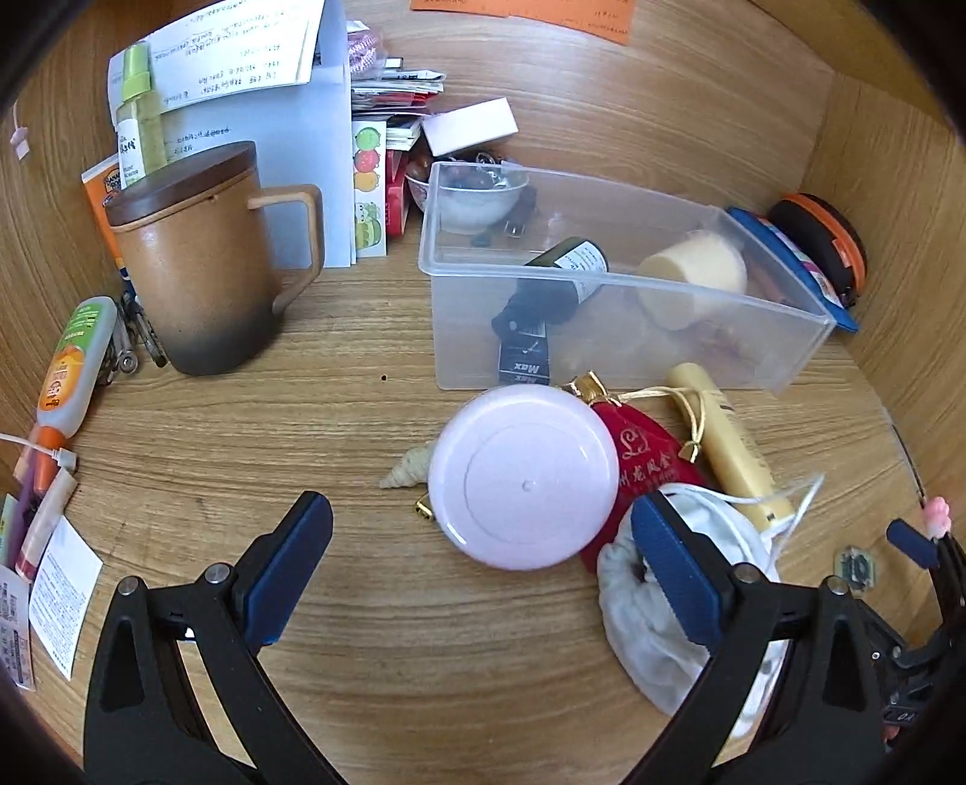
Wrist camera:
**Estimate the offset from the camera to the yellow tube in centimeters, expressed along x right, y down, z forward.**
(11.1, 2.4, 14.0)

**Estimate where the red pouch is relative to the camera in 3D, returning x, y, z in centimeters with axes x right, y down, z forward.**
(7.3, 2.8, 14.8)

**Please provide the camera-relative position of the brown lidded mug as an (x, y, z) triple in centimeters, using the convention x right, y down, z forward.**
(-12.8, -5.8, 12.9)

